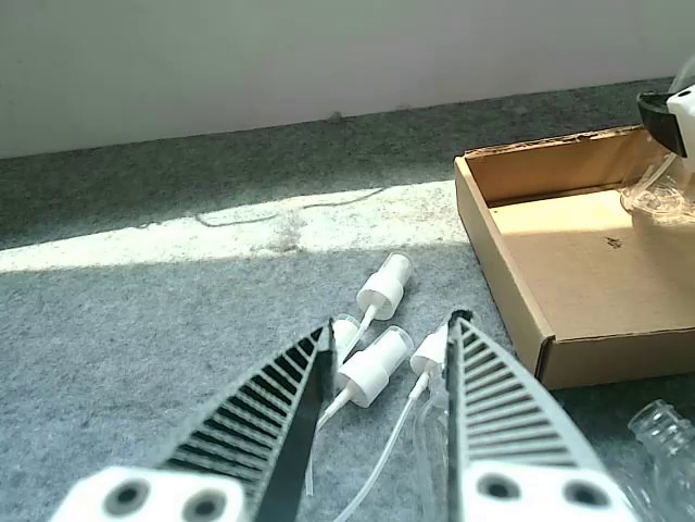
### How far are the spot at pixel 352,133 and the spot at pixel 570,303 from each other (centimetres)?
Estimated: 24.6 centimetres.

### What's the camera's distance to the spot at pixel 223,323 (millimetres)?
It's 296 millimetres away.

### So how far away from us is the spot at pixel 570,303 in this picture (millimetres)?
Around 269 millimetres.

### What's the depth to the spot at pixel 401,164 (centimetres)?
The camera is 39.2 centimetres from the spot at pixel 401,164.

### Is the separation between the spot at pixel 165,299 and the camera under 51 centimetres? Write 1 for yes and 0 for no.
1

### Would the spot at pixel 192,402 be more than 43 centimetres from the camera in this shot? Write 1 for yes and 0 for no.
0

